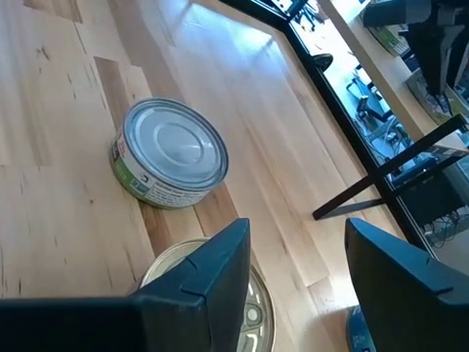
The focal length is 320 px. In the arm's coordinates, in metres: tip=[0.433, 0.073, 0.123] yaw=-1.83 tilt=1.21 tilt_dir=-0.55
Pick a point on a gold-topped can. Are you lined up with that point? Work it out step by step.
Gold-topped can: pixel (259, 329)
Spot straight below the gripper: (151, 330)
Gap right in the picture ~ 0.049 m
Gap up in the picture ~ 0.001 m
Picture right, in the arm's axes = (cos(yaw), sin(yaw)) = (cos(-1.83), sin(-1.83)) = (-0.256, -0.967)
Picture up, in the arm's axes = (-sin(yaw), cos(yaw)) = (0.967, -0.256)
Move = gap right * picture right + gap up * picture up = 0.049 * (-0.256, -0.967) + 0.001 * (0.967, -0.256) = (-0.012, -0.048) m
New position = tip + move = (0.433, 0.073) + (-0.012, -0.048) = (0.421, 0.025) m
Length of the move = sqrt((-0.012)**2 + (-0.048)**2) = 0.049 m
Lined up (within 0.02 m)? 0.049 >= 0.02, so no
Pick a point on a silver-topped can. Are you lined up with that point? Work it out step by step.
Silver-topped can: pixel (171, 152)
Spot straight below the gripper: (151, 330)
Gap right in the picture ~ -0.028 m (measured in the arm's xy plane; from this camera angle, the point appears right of the landing spot)
Gap up in the picture ~ 0.110 m
Picture right, in the arm's axes = (cos(yaw), sin(yaw)) = (cos(-1.83), sin(-1.83)) = (-0.256, -0.967)
Picture up, in the arm's axes = (-sin(yaw), cos(yaw)) = (0.967, -0.256)
Move = gap right * picture right + gap up * picture up = -0.028 * (-0.256, -0.967) + 0.110 * (0.967, -0.256) = (0.114, -0.001) m
New position = tip + move = (0.433, 0.073) + (0.114, -0.001) = (0.547, 0.072) m
Length of the move = sqrt(0.114**2 + (-0.001)**2) = 0.114 m
Lined up (within 0.02 m)? 0.114 >= 0.02, so no
